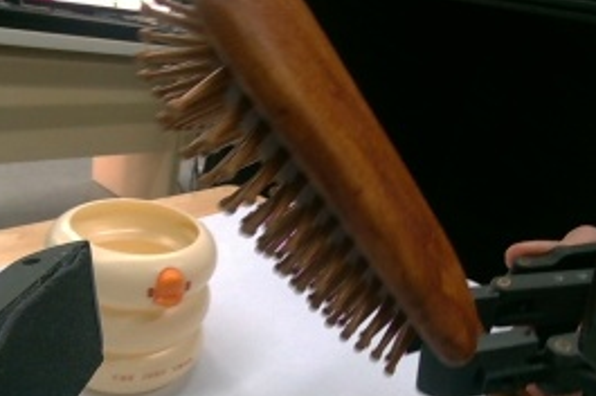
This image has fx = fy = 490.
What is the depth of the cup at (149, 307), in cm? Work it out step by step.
Actual size ≈ 12.5 cm
Edges: (118, 198), (170, 380)
Size in pixels = √((170 − 118)² + (380 − 198)²) = 189 px
Distance = focal length × actual size ÷ size in pixels = 490 × 12.5 ÷ 189 = 32.4 cm
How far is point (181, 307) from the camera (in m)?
0.30
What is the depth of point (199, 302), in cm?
31.3
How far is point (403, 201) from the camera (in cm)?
11.3
